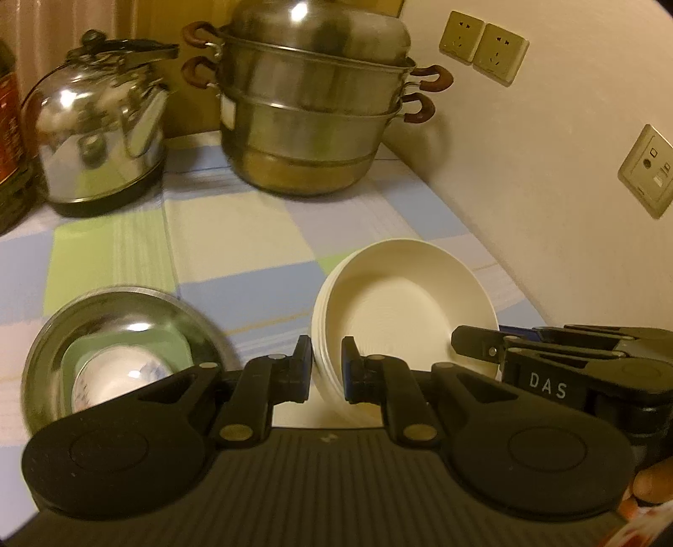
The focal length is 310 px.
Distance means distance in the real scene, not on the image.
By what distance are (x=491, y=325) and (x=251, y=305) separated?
0.783ft

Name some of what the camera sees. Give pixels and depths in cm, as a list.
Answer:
- bench [252, 236]: 39.3 cm

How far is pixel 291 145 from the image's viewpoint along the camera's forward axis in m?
0.381

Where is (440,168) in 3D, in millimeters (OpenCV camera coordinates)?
(214, -188, 555)

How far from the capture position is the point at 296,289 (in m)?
0.355

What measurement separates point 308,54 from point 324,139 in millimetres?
116

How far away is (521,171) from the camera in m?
0.407

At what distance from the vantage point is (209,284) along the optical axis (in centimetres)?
33.2

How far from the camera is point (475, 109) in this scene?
1.468 feet

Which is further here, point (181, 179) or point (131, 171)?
point (181, 179)

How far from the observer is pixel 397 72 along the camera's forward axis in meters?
0.339

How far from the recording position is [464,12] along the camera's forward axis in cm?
37.8

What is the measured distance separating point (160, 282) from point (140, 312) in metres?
0.059

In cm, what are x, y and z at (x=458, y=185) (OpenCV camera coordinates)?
(23.8, -14.9, 52.6)

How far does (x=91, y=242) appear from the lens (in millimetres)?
324

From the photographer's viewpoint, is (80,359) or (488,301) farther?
(80,359)

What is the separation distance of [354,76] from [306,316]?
286 mm

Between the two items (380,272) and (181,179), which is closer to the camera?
(380,272)
